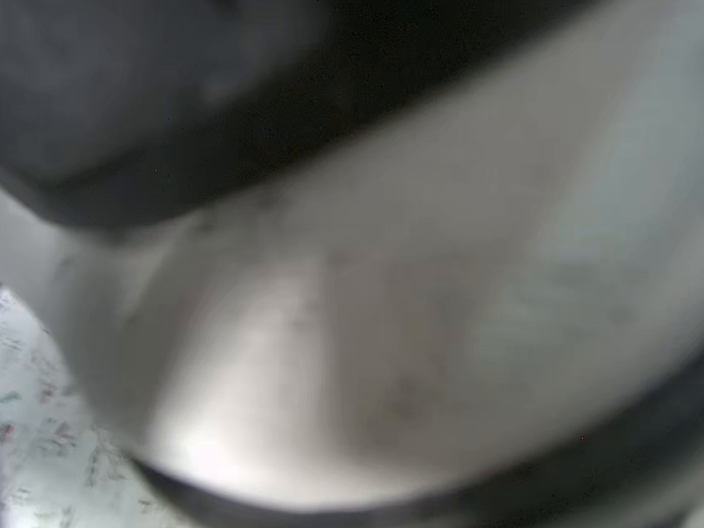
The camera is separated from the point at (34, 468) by 30.9 centimetres.
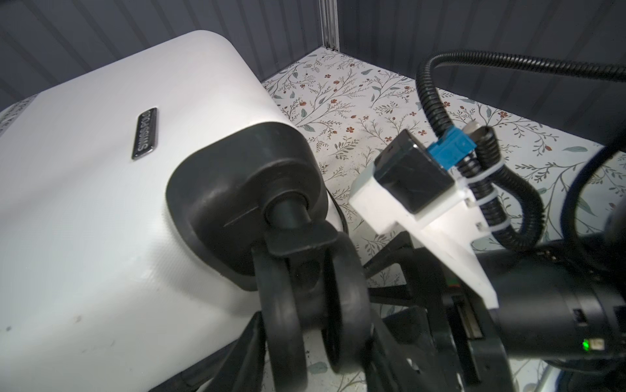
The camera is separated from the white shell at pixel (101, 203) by 12.0 centimetres.
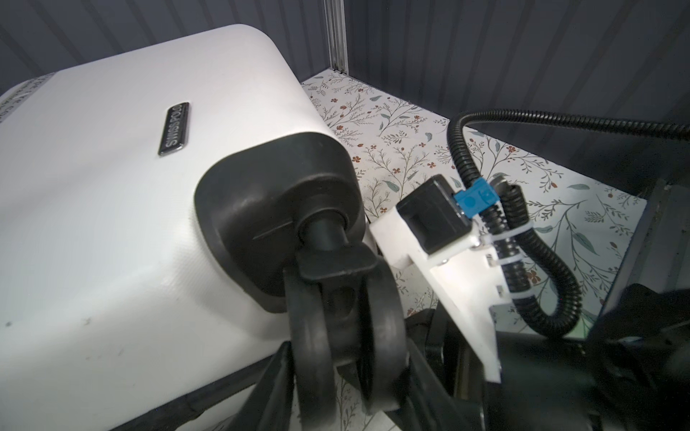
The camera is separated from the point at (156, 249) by 10.0 centimetres.
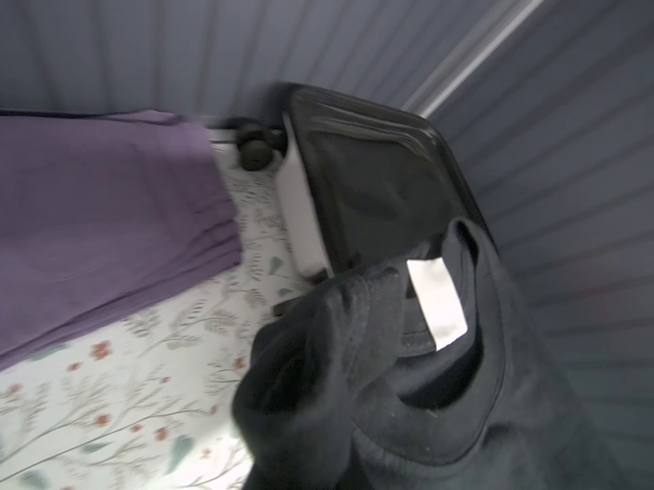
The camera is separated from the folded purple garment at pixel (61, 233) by 26.3 centimetres.
